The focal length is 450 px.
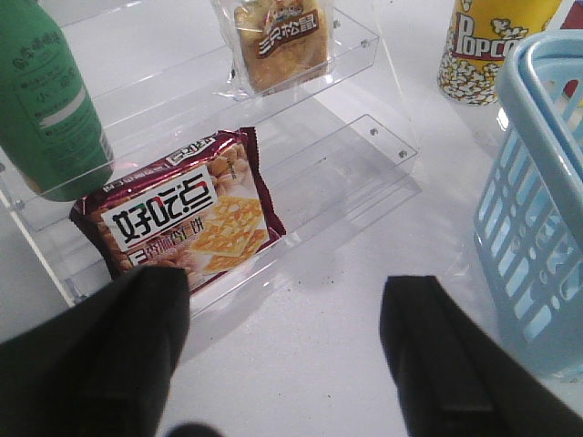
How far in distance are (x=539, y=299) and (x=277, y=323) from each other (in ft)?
0.667

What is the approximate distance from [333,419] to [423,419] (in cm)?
29.1

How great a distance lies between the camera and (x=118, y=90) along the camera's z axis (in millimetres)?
576

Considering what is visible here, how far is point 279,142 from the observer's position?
0.527 m

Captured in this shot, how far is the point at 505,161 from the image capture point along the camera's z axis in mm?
360

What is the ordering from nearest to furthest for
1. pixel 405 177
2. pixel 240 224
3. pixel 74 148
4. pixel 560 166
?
pixel 560 166
pixel 74 148
pixel 240 224
pixel 405 177

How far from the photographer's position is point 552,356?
1.071ft

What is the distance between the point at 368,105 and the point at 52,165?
383 millimetres

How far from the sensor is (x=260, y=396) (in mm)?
349

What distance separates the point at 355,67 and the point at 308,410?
0.311 m

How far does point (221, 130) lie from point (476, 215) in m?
0.254

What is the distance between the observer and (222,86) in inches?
23.22

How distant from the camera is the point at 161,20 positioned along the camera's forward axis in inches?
26.85

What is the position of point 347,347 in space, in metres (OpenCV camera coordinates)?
(0.046, 0.124, 0.374)

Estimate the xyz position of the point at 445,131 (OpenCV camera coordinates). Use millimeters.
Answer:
(184, -80, 538)

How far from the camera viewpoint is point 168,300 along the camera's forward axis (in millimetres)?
98

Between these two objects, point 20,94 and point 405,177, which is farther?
point 405,177

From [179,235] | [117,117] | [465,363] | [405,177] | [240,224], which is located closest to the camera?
[465,363]

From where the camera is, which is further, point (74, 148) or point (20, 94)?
point (74, 148)

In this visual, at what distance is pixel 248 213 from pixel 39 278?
0.205 m

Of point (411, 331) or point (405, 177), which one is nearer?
point (411, 331)

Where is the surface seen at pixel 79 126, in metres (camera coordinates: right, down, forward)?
(-0.142, -0.048, 0.301)

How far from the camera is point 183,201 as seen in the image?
0.332 meters
